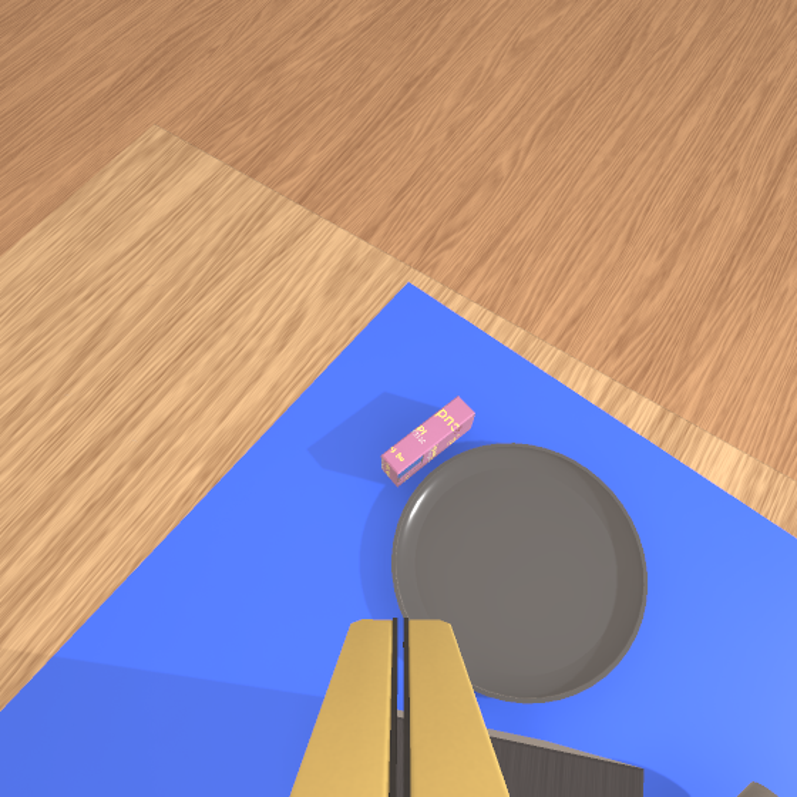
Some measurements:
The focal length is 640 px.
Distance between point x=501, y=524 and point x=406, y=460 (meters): 0.063
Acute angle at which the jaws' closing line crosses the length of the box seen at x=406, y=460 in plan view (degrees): 40
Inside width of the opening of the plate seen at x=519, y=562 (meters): 0.127
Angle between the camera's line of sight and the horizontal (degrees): 65
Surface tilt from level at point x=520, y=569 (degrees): 0
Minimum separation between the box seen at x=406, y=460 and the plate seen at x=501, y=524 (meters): 0.007
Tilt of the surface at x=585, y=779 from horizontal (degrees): 0
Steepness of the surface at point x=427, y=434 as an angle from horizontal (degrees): 0
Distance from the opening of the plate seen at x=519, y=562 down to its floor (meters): 0.007
